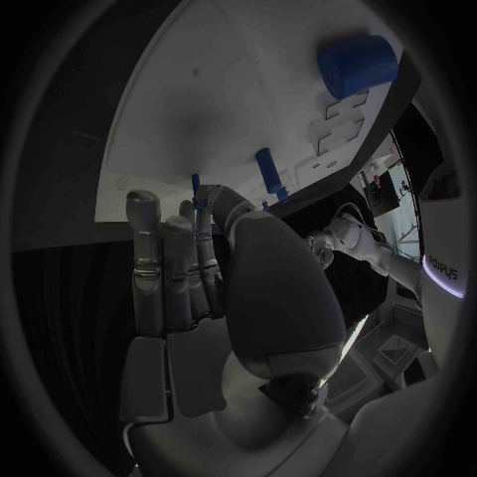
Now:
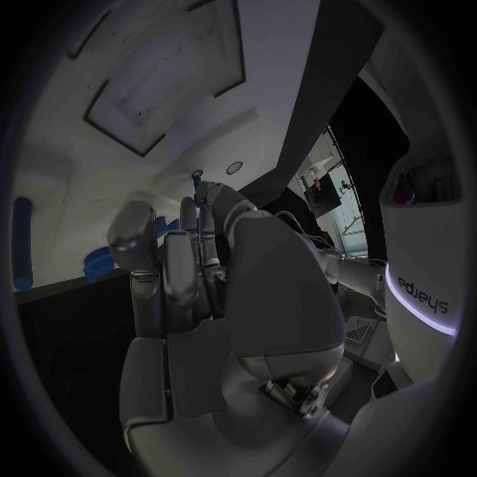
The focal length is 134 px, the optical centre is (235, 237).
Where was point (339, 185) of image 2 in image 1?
[399, 185]
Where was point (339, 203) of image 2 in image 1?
[397, 205]
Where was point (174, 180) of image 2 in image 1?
[305, 166]
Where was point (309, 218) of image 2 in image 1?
[367, 216]
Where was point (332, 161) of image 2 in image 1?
[392, 158]
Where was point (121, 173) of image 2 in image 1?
[291, 157]
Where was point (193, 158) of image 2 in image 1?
[319, 158]
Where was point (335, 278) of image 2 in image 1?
[386, 271]
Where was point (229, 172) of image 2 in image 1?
[327, 166]
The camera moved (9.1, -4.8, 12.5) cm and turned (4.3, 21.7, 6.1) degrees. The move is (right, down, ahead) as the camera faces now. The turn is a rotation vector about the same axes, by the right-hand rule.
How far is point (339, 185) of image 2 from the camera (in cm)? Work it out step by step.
Match in image 1: (399, 185)
Lens distortion: too large to triangulate
Depth by eye ≈ 240.8 cm
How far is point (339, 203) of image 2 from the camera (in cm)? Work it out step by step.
Match in image 1: (397, 205)
Lens distortion: too large to triangulate
Depth by eye ≈ 127.0 cm
